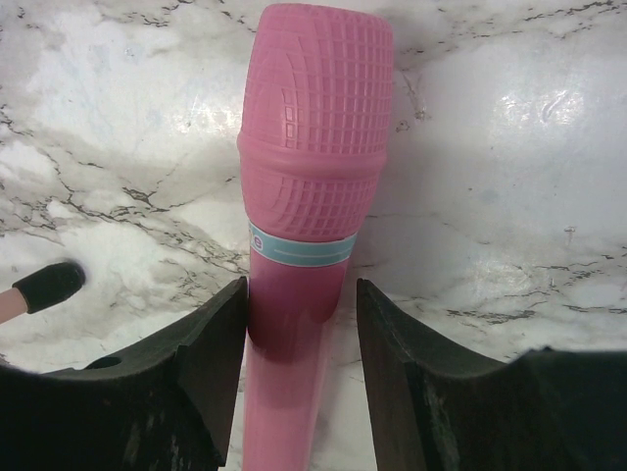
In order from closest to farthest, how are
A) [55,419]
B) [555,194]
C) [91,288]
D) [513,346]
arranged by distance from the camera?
1. [55,419]
2. [555,194]
3. [513,346]
4. [91,288]

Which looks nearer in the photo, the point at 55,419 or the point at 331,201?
the point at 55,419

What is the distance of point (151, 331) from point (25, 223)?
8.9cm

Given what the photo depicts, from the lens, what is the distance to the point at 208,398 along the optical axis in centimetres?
9.3

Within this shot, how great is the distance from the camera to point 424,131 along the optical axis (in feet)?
0.43

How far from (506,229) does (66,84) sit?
0.19 m

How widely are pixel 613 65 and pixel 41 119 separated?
0.22 metres

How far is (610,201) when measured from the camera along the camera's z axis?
121 mm

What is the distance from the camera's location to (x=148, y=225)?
0.587ft

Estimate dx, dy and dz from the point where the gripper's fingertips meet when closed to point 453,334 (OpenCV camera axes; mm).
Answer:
(60, 19, 4)

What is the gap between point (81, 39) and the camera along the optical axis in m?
0.16

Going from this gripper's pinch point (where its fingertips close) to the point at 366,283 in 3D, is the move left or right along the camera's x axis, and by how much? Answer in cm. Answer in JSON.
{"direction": "right", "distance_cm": 2.4}

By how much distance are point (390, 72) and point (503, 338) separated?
10.8 centimetres

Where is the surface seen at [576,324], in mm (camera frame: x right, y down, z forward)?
(94, 31, 137)

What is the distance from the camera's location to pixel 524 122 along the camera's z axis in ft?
0.40

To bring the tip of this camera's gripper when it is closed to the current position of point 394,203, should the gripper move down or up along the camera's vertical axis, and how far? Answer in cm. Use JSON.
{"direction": "up", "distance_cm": 3.2}

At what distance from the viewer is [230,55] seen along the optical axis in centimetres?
14.0

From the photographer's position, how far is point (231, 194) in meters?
0.16

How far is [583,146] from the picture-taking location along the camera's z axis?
0.12 meters

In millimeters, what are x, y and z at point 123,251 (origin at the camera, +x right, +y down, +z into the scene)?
(-95, 7, 189)

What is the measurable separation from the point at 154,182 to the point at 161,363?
0.12 meters

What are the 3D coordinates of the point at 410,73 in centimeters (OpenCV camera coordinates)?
(3.1, -5.4, 12.5)

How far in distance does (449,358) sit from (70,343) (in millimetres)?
236

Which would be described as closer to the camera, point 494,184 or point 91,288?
point 494,184

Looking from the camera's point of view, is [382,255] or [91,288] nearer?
[382,255]

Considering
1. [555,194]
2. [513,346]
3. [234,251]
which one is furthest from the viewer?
[234,251]

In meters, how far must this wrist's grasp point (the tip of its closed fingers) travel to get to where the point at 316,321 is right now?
0.02
